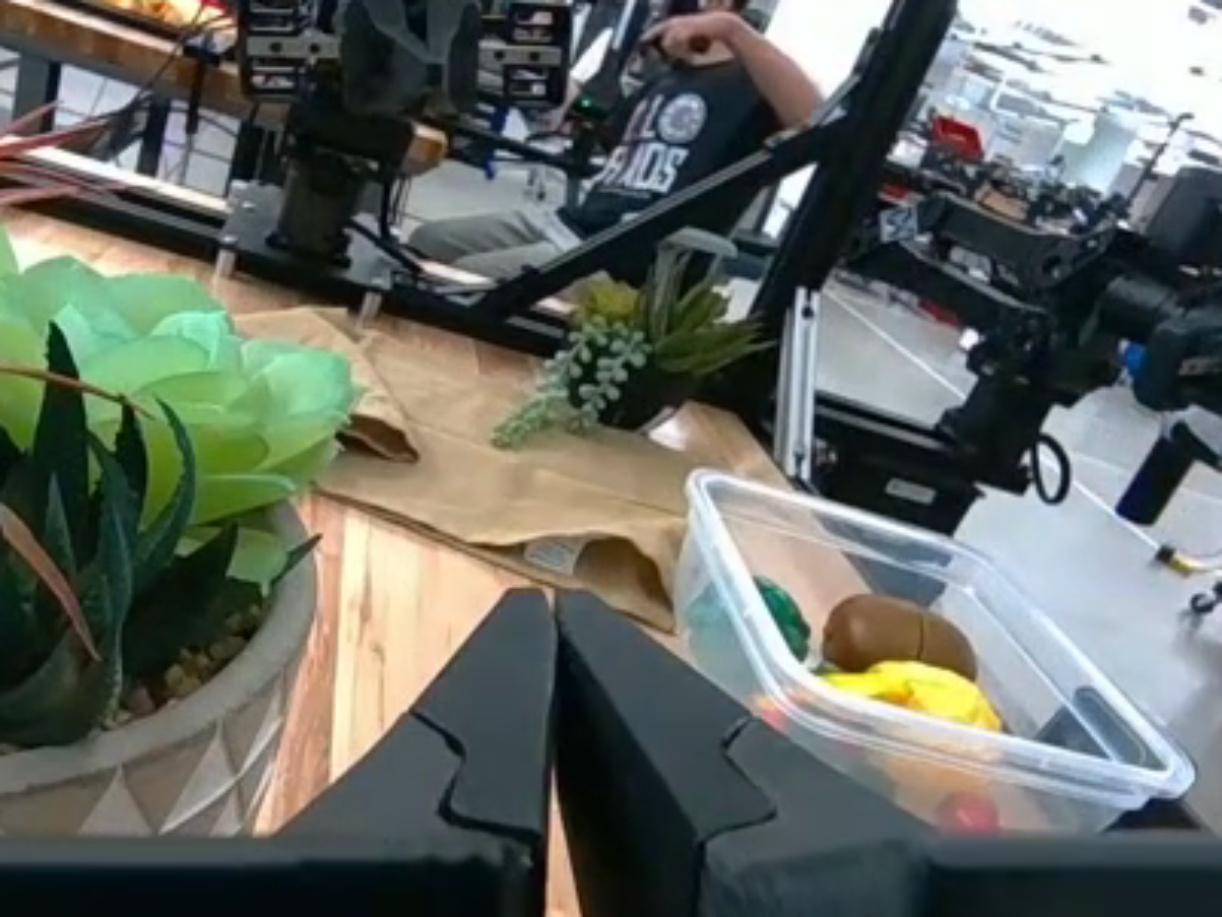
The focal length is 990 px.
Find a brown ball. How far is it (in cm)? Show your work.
Location: (879, 629)
Edge pixels: (824, 631), (964, 638)
Apparent size = sqrt((964 - 824)^2 + (638 - 631)^2) = 140 px
Real size ≈ 6.1 cm
Depth = focal length * real size / apparent size = 990 * 6.1 / 140 = 43.1 cm
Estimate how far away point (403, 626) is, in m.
0.395
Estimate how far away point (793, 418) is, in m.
0.738
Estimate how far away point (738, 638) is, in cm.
36.1
